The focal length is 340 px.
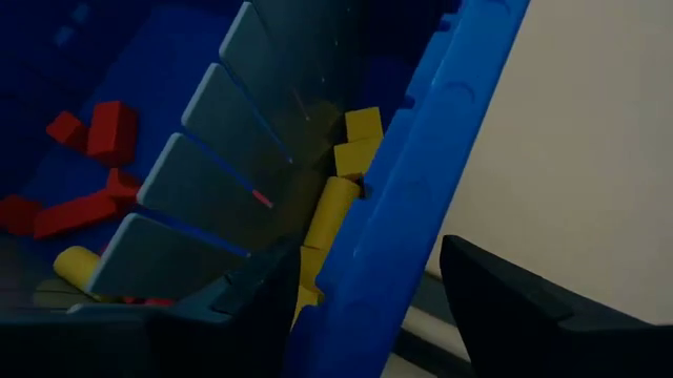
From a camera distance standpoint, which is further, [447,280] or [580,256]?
[580,256]

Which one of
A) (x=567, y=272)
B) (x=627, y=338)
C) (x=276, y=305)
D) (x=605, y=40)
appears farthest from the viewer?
(x=605, y=40)

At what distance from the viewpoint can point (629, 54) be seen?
312 millimetres

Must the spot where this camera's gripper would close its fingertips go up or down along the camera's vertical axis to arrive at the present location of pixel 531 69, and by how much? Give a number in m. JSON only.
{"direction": "up", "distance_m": 0.132}

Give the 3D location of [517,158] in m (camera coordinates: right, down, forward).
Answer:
(0.152, -0.027, 0.289)

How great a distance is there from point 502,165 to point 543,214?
0.167 feet

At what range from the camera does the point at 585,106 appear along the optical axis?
0.978 feet

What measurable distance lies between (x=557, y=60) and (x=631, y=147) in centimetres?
10.3

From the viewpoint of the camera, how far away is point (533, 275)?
0.075 meters

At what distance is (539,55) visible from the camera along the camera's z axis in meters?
0.324

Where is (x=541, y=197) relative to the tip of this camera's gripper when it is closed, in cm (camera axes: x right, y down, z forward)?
(15.3, -1.2, 16.4)

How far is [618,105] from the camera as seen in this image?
0.294 metres

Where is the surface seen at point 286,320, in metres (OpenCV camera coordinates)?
(-0.014, 0.034, 0.089)

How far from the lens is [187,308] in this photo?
0.061 metres

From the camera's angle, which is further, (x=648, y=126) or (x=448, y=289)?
(x=648, y=126)

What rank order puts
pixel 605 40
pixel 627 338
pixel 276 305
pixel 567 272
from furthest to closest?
pixel 605 40
pixel 567 272
pixel 276 305
pixel 627 338

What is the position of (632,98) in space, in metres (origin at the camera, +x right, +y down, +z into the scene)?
(0.257, -0.081, 0.295)

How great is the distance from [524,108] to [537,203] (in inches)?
3.56

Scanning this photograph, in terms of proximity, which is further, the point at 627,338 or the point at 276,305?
the point at 276,305

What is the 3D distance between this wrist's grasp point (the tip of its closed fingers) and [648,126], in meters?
0.313

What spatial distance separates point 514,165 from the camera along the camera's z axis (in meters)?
0.287

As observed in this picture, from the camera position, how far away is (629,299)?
239 millimetres

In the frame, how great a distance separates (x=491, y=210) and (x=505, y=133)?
7.4 centimetres

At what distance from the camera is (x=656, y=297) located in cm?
23.8

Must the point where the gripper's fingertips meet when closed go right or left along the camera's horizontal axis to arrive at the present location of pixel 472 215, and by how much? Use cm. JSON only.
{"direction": "right", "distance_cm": 9.8}

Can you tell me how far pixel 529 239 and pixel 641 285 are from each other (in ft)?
0.256
